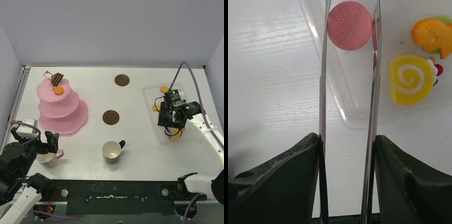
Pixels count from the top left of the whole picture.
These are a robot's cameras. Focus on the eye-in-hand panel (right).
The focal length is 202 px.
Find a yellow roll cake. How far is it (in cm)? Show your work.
Position in the image: (410, 79)
Endpoints: (411, 55), (411, 104)
Size in the image = 104 − 55 = 49 px
Physical size ≈ 5.8 cm
Distance = focal length × physical size / size in the image = 202 × 5.8 / 49 = 23.9 cm
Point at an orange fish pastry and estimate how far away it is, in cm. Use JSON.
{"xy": [436, 37], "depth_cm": 22.7}
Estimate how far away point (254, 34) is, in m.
0.256
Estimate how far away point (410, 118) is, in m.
0.288
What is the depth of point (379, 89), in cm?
27.4
